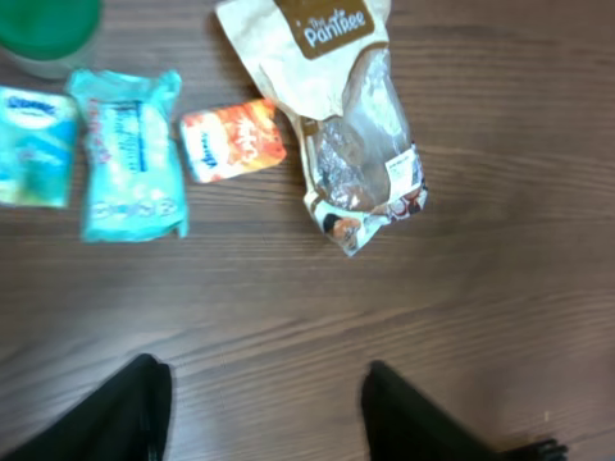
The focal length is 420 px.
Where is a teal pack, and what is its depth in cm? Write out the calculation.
Location: (137, 205)
Edge pixels: (123, 75), (132, 241)
Apparent span = sqrt((132 - 123)^2 + (241 - 75)^2) = 166 px
Real span: about 11.6 cm
Distance = focal length * real span / apparent span = 420 * 11.6 / 166 = 29.3 cm
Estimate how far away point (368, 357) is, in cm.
42.0
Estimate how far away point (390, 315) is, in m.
0.42
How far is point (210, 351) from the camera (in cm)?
36.0
